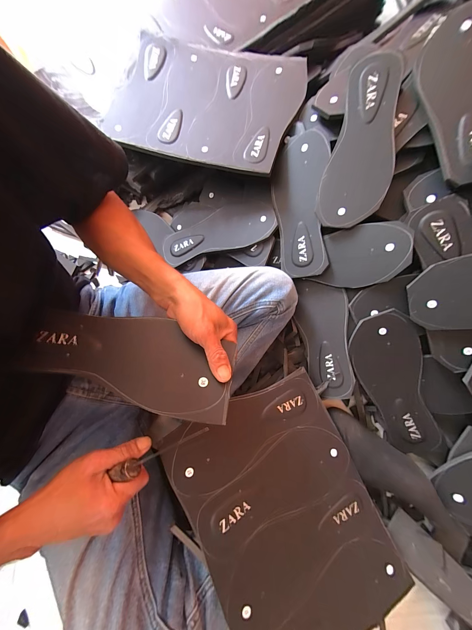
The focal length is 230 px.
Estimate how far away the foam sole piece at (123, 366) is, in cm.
26.5
